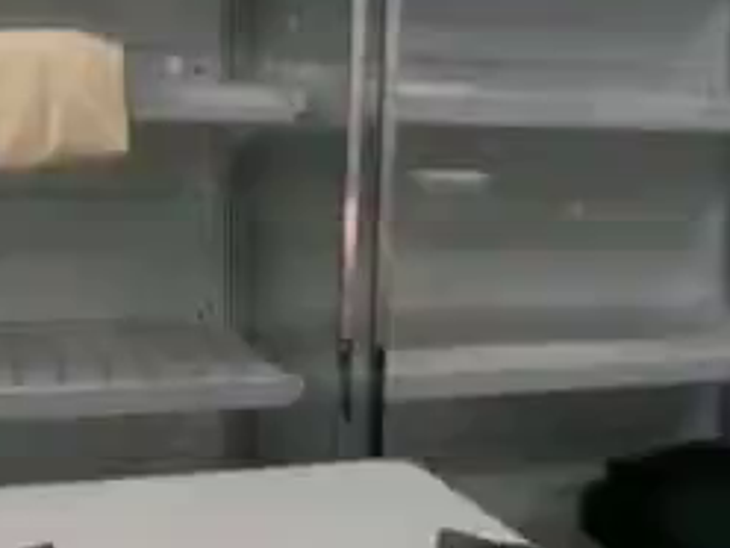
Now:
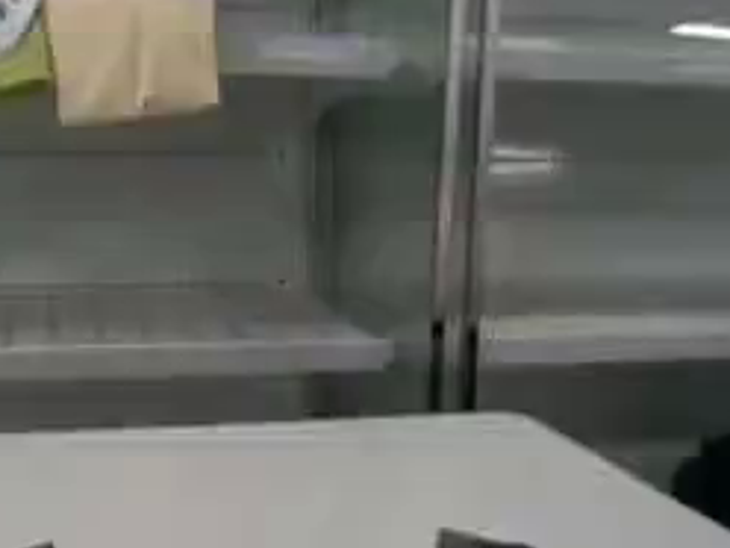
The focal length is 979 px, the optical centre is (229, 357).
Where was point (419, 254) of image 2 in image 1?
[328, 293]
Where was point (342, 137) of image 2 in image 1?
[254, 176]
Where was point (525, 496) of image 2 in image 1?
[406, 544]
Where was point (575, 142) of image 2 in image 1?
[477, 180]
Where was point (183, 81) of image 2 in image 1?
[93, 128]
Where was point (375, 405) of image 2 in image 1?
[288, 439]
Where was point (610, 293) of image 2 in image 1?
[517, 323]
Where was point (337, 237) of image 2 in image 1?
[252, 273]
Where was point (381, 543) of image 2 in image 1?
out of view
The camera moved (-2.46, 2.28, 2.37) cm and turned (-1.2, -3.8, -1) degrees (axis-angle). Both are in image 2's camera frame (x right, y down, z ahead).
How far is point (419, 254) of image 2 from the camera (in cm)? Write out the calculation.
Same point in image 1: (328, 293)
Lens distortion: small
Without the rotation = (328, 293) rotated by (1.2, 3.8, 1) degrees = (396, 274)
Disparity in x = 396 - 419 = -23 px
Pixels from centre = 396 - 229 = 167 px
Depth = (focal length * move right - pixels from centre * move ahead) / disparity = (979 * (-2.46) - 167 * 2.37) / (-23) = (-2408.34 - 395.79) / (-23) = -2804.13 / (-23) = 121.9 cm
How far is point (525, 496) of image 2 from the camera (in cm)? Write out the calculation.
Same point in image 1: (406, 544)
Lens distortion: small
Without the rotation = (406, 544) rotated by (1.2, 3.8, 1) degrees = (470, 529)
Disparity in x = 470 - 525 = -55 px
Pixels from centre = 470 - 229 = 241 px
Depth = (focal length * move right - pixels from centre * move ahead) / disparity = (979 * (-2.46) - 241 * 2.37) / (-55) = (-2408.34 - 571.17) / (-55) = -2979.51 / (-55) = 54.2 cm
